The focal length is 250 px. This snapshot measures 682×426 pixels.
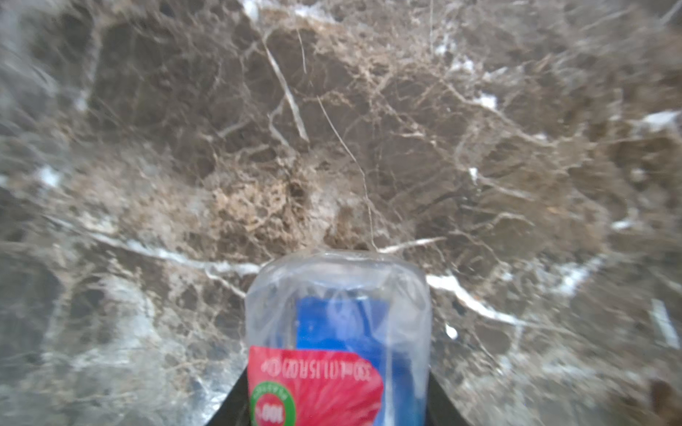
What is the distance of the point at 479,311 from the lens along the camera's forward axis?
0.122 m

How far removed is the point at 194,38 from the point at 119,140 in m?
0.053

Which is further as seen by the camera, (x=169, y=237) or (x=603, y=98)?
(x=603, y=98)

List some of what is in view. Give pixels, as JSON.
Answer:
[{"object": "clear bottle", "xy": [340, 335]}]

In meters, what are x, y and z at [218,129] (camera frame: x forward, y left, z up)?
(0.107, 0.054, 0.034)

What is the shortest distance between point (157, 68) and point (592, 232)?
22.1 cm

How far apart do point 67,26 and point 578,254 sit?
0.838 feet

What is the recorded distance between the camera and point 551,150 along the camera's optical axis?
0.126 meters

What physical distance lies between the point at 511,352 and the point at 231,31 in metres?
0.194

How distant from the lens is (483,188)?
0.122 m

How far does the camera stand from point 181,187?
0.106 meters

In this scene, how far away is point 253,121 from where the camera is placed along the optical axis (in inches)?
4.29

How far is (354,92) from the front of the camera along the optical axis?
0.374ft

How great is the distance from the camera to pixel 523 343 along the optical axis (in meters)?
0.125

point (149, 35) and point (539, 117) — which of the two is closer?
point (149, 35)

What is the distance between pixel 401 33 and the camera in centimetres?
11.6

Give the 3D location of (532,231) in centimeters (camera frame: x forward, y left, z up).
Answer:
(12.5, -9.6, -0.9)
